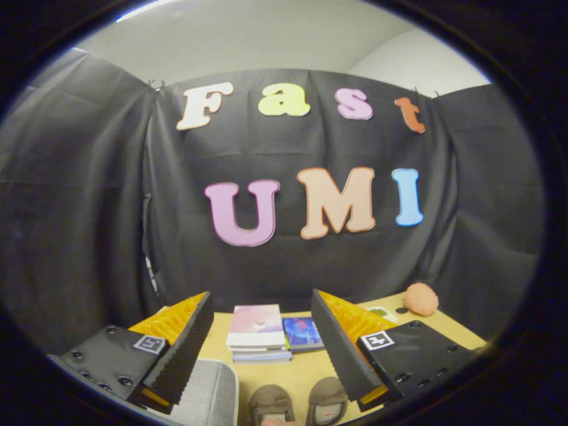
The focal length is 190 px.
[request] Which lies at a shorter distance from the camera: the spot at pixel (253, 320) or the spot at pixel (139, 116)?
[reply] the spot at pixel (253, 320)
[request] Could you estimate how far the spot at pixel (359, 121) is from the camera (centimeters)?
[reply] roughly 77.9 cm
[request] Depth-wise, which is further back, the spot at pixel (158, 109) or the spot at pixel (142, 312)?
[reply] the spot at pixel (158, 109)
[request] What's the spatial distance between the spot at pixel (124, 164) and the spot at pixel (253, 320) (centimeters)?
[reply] roughly 85.4 cm
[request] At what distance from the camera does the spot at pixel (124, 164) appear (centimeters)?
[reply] roughly 59.4 cm
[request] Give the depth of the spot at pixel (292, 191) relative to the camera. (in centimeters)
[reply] roughly 79.2 cm
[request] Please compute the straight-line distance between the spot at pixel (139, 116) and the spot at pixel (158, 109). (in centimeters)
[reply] roughly 12.7 cm
